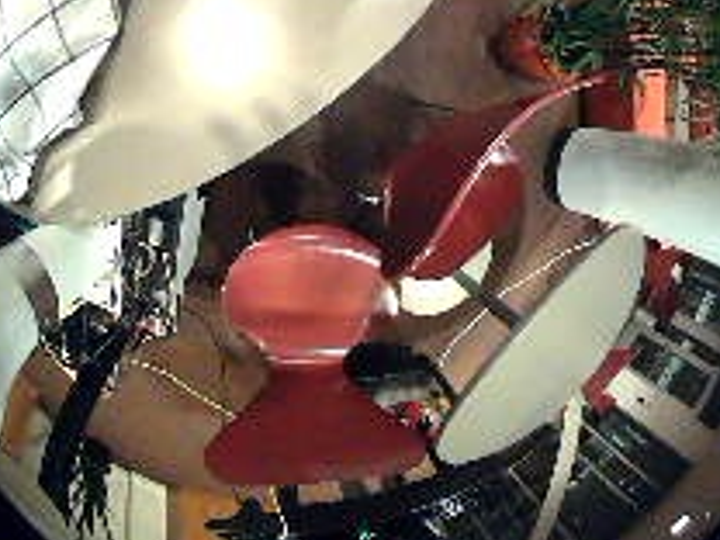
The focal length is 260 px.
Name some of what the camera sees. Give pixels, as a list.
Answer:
- cloth (50, 39)

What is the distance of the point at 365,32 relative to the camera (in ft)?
0.55

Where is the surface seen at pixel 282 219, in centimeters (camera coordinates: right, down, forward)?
(-31.4, -19.0, 101.6)

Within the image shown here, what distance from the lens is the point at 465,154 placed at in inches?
10.95

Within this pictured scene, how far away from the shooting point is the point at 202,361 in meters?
1.29

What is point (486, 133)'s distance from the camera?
26.6cm

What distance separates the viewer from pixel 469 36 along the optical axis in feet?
2.59

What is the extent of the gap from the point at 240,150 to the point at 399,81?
946 millimetres

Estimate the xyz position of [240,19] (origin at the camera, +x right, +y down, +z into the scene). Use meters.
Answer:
(-0.109, -0.200, 0.141)

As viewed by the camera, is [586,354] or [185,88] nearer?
[185,88]

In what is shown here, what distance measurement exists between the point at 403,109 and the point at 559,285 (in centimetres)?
85.8

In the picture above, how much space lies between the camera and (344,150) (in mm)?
938

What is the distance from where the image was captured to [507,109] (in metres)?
0.28

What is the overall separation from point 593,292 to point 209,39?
84.9 cm

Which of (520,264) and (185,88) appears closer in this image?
(185,88)

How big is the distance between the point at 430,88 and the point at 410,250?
963 millimetres

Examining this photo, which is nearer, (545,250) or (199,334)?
(199,334)

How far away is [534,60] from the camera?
666mm
